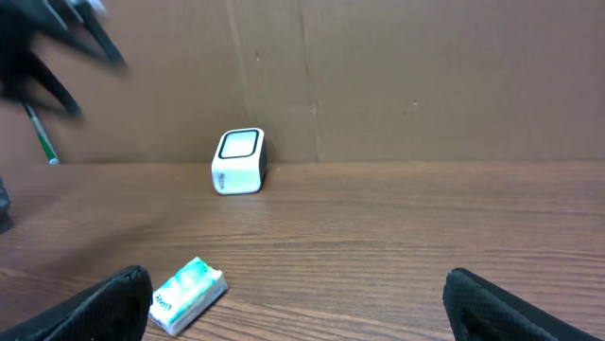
The true width of the pack is 5 cm.
The z-distance from the camera to the pack is 32 cm.
Seen from the camera, the scanner lies at a depth of 55 cm.
